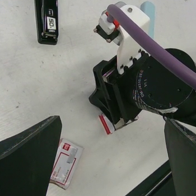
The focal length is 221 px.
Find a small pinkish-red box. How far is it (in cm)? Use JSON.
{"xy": [67, 164], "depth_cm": 33.4}
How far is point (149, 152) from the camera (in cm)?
42.4
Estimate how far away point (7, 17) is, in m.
0.356
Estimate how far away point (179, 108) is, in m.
0.192
